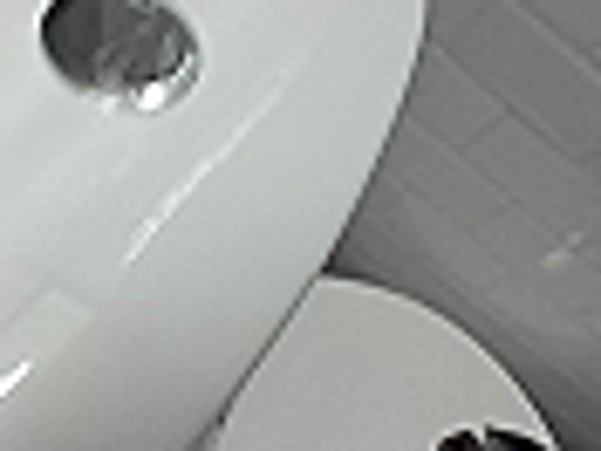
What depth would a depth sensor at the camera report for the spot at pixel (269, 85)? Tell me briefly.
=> It's roughly 26.1 cm from the lens.
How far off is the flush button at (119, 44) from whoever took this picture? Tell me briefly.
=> Approximately 24.4 cm.
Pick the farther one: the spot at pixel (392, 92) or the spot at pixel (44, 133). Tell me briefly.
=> My answer is the spot at pixel (392, 92).
